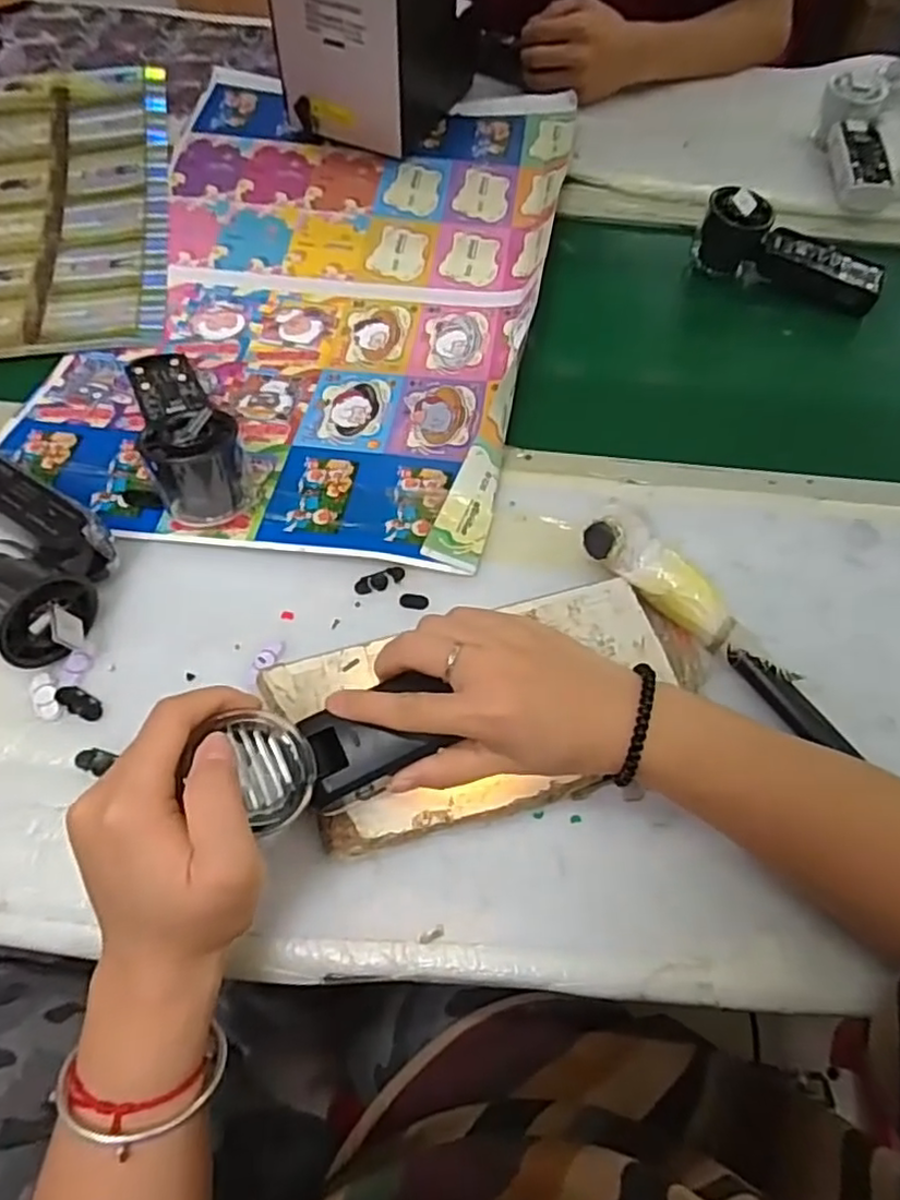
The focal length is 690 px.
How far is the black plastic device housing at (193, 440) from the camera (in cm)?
45.9
